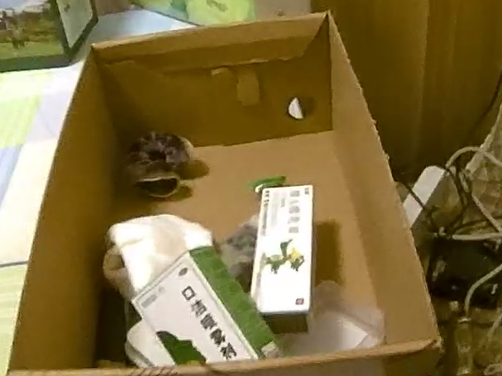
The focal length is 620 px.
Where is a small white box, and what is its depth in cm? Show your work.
Position in the image: (283, 258)
Opposite edges: (254, 257), (312, 258)
Span in pixels = √((312 - 254)² + (258 - 257)²) = 58 px
Physical span ≈ 3.9 cm
Distance = focal length · physical span / span in pixels = 620 · 3.9 / 58 = 41.7 cm
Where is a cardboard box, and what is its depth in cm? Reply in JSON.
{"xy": [223, 90], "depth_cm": 54.3}
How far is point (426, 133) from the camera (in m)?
1.018
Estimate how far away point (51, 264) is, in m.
0.372
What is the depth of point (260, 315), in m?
0.379
